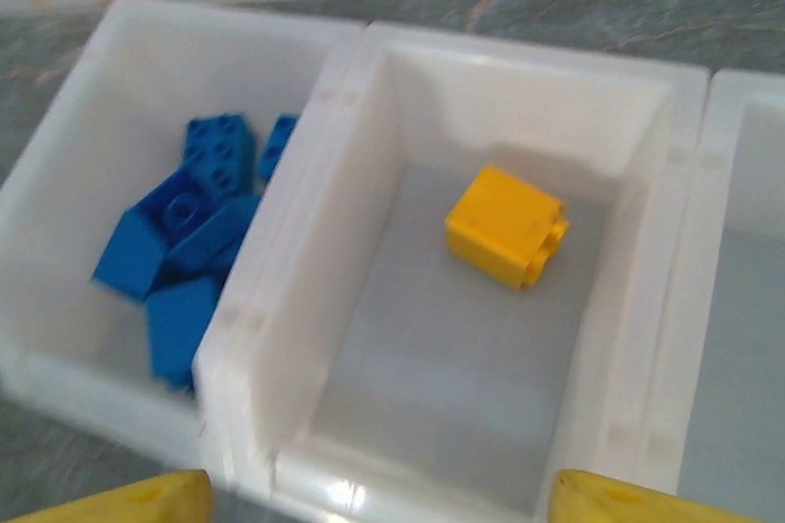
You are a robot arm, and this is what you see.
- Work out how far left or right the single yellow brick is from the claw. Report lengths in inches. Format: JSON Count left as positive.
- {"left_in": -2.0}
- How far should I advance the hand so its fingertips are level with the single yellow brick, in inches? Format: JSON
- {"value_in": 5.1}
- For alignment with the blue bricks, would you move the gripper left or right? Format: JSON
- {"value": "left"}
